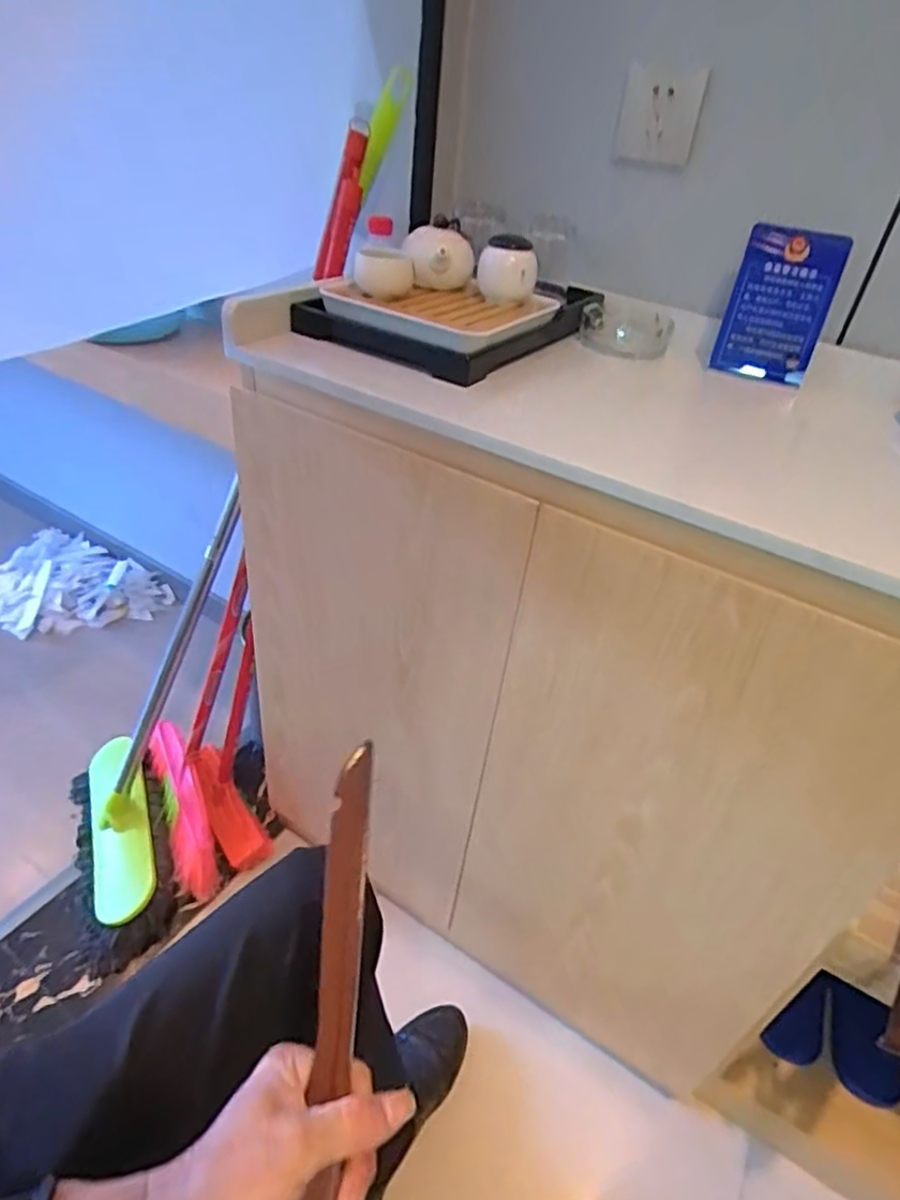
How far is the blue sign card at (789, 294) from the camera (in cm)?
71.1
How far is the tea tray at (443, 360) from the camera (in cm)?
75.4
